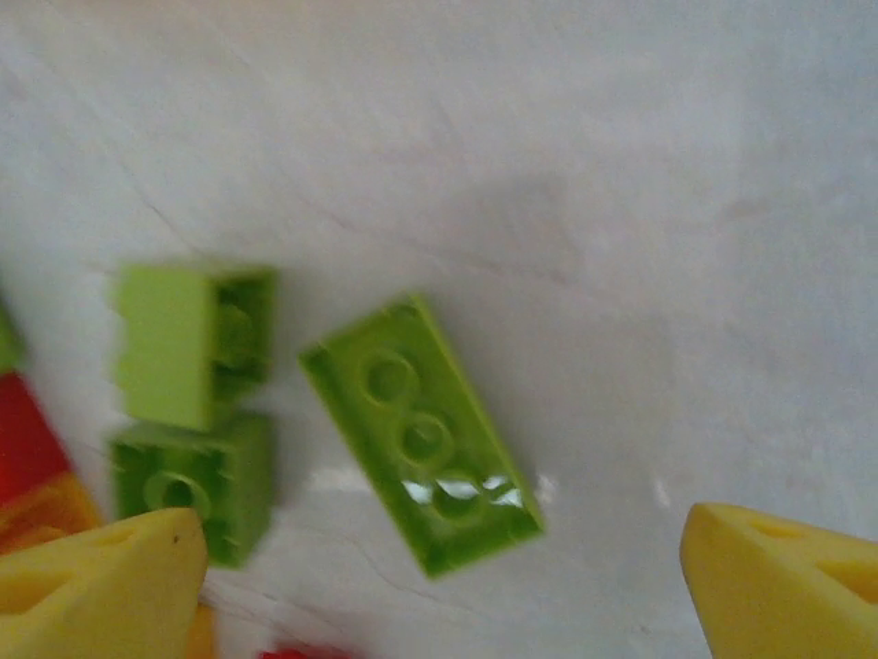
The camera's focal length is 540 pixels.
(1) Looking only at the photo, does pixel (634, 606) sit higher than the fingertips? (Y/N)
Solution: N.
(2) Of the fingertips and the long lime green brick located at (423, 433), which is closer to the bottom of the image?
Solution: The fingertips.
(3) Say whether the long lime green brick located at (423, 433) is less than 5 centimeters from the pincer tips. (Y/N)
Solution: Y.
